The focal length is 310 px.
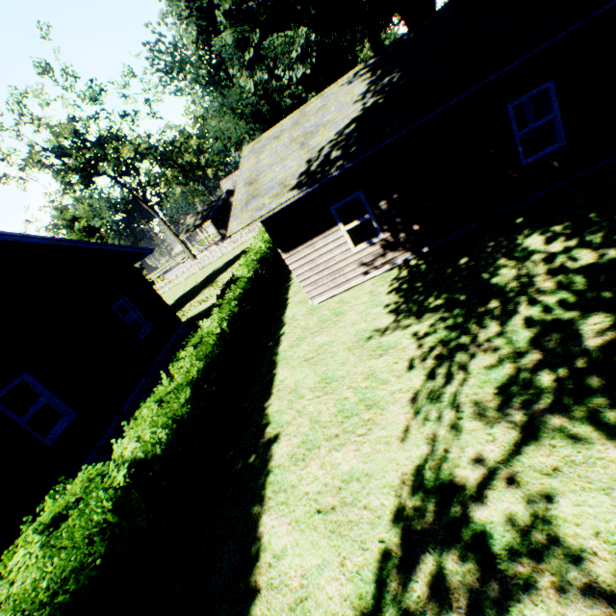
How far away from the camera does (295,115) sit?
40.1ft

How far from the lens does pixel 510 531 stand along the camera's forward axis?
128 inches

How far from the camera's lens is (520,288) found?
6133 mm

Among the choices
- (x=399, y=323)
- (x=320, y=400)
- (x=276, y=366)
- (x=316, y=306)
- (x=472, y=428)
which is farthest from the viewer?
(x=316, y=306)

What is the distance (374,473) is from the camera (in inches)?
181

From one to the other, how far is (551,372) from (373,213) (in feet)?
20.5

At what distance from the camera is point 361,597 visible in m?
3.46

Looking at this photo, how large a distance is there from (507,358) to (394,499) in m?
2.84

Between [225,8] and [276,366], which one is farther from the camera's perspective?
[225,8]

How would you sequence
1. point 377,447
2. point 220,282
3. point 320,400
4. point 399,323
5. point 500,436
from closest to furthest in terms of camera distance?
point 500,436
point 377,447
point 320,400
point 399,323
point 220,282

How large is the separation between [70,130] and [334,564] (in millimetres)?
37670

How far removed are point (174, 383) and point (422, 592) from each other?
579 cm

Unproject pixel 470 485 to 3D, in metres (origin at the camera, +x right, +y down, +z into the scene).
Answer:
(2.00, 2.19, 3.79)

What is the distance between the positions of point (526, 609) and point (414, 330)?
4.63m

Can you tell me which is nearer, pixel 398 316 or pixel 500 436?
pixel 500 436

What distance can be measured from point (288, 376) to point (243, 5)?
18486 mm

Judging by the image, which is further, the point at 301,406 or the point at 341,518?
the point at 301,406

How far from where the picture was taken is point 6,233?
8188mm

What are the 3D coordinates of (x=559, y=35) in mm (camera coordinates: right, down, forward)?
(4961, -5378, 6070)

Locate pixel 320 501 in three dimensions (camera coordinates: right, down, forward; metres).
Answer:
(0.20, 2.94, 4.66)

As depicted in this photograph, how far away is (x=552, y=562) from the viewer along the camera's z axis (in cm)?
291

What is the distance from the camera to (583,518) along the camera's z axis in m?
3.04

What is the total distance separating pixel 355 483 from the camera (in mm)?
4609
